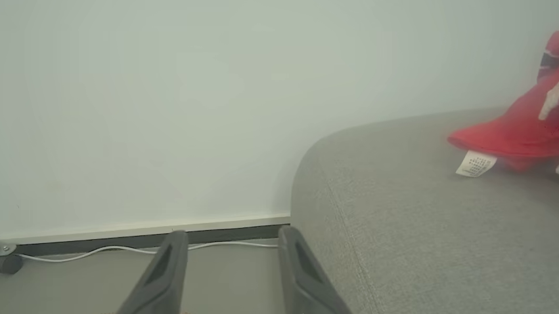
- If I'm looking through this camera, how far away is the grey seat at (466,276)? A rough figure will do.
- approximately 25 centimeters
